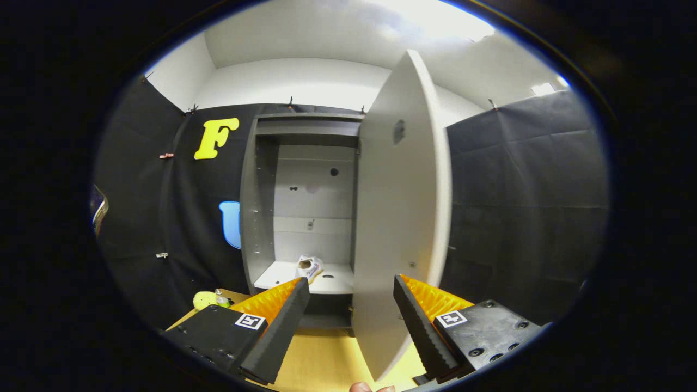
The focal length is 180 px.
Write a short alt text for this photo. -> Robot gripper facing a tall grey cabinet
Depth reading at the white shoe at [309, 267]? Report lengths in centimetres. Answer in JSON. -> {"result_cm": 66.0}
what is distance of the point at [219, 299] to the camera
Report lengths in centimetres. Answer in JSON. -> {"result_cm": 45.0}
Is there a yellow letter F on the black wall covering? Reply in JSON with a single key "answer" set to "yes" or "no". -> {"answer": "yes"}
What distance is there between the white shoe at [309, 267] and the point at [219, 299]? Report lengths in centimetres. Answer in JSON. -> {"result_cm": 42.9}
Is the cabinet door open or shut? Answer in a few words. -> Wide open
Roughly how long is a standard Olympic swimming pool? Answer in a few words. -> 50 metres
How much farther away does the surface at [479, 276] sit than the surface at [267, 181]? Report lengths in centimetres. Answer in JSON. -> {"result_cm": 9.4}
